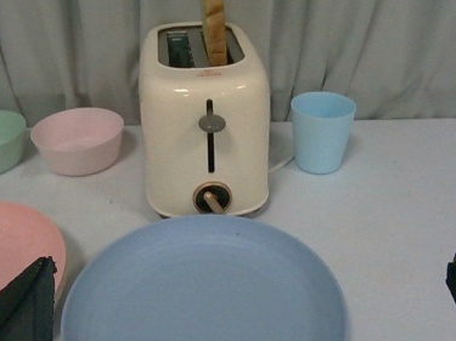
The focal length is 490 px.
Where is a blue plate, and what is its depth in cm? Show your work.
Location: (206, 324)
Edge pixels: (62, 325), (347, 325)
Span in the image = 347 - 62 = 285 px
True span ≈ 22.2 cm
Depth = focal length · true span / span in the image = 490 · 22.2 / 285 = 38.2 cm
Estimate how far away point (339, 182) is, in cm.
58.3
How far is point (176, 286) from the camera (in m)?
0.437
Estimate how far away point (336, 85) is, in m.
0.671
